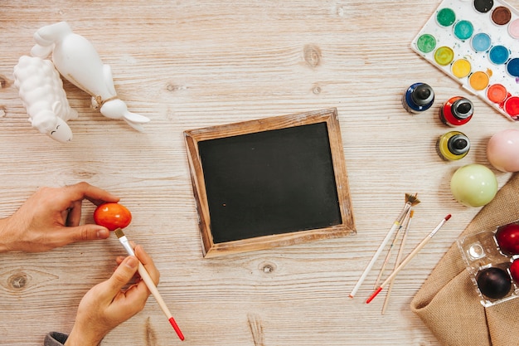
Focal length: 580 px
(1) Looking at the red egg seen at (x=112, y=216), how wide is it? A rough figure will do.
Solution: About 4 centimeters across.
(2) Looking at the paintbrush with metal ferrule seen at (x=148, y=282), how wide is it? A rough figure will do.
Solution: Roughly 1 centimeter.
(3) If I drew a straight line from the white ceramic rabbit figurine seen at (x=84, y=70) to the paintbrush with metal ferrule seen at (x=148, y=282), how long would it be? A rough figure will do.
Solution: They're about 32 centimeters apart.
(4) How far into the scene is the paintbrush with metal ferrule seen at (x=148, y=282), counting from the camera? A rough figure will do.
Solution: About 85 centimeters from the camera.
(5) Please estimate the real-world length of the paintbrush with metal ferrule seen at (x=148, y=282), taking its longest visible dimension. A rough figure will do.
Solution: That's around 19 centimeters.
